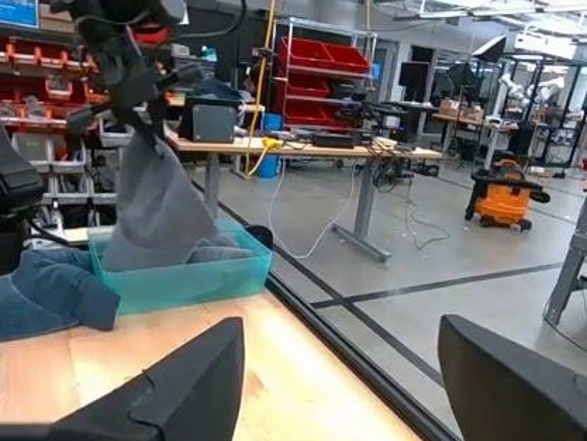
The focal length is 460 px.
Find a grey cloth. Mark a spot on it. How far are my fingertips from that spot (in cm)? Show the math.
Where the fingertips would meet: pixel (338, 333), depth ≈ 10.9 cm
Grey cloth: pixel (166, 220), depth ≈ 63.5 cm
Forward = object depth - fingertip depth = 63.5 - 10.9 = 52.6 cm
Right of the fingertips ≈ -18.9 cm
Down from the fingertips ≈ -6.9 cm
Total distance = sqrt(forward^2 + right^2 + down^2) = sqrt(52.6^2 + (-18.9)^2 + (-6.9)^2) = 56.3 cm
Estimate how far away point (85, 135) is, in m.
2.210
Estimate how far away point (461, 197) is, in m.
5.143
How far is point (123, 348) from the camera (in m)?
0.554
